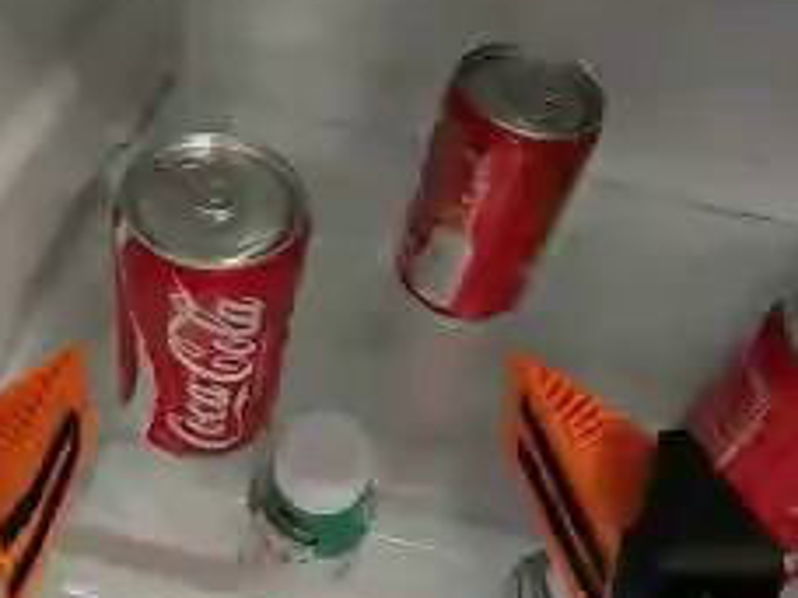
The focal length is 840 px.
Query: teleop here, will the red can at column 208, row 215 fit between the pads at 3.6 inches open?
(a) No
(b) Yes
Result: b
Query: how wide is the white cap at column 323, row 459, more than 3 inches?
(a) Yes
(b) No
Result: b
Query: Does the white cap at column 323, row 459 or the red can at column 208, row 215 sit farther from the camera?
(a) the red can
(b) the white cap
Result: b
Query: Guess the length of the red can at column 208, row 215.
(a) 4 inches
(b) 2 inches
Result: a
